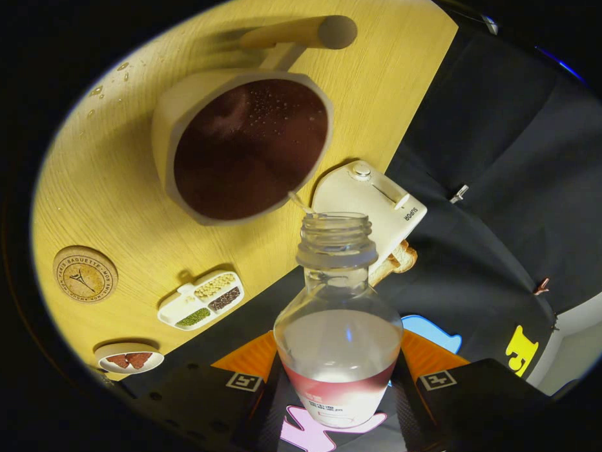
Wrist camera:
[request] How far is pixel (x=483, y=139) from where the picture was taken, in meters?
[reply] 0.564 m
[request] Estimate the camera's range to pixel (x=303, y=335). Answer in meters.
[reply] 0.083 m
[request] Give me the range from the camera to the bottle seen at (x=338, y=332). Answer in meters.
[reply] 0.078 m
[request] Say whether pixel (x=393, y=111) sits closer to the lens than pixel (x=174, y=215) does. True or false?
[reply] false
[request] Estimate how far the bottle seen at (x=338, y=332) lies from pixel (x=483, y=139) in the physical scene. Answer in meters.
[reply] 0.994 m
[request] Work out how far pixel (x=174, y=215) is from pixel (x=227, y=260). Answer in meters.
[reply] 0.142 m
[request] What's the distance to pixel (x=227, y=260) from the camera position, in meters?
[reply] 0.316 m
